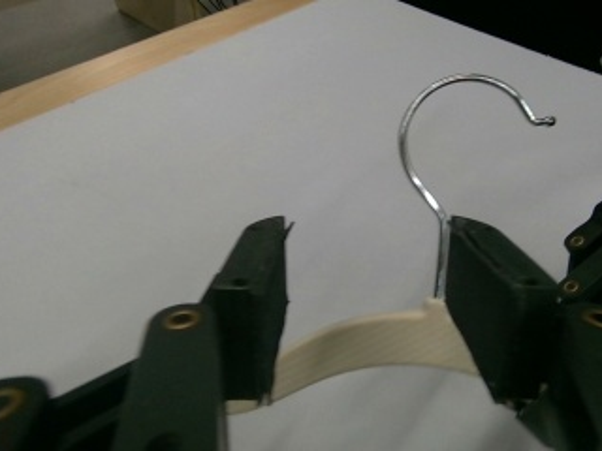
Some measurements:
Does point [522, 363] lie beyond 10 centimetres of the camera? No
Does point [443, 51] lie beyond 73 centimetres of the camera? No
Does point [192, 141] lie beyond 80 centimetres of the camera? No
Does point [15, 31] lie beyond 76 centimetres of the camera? Yes
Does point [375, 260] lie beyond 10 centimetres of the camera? Yes
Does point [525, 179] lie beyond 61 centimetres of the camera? No
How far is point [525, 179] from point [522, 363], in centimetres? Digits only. 27.1
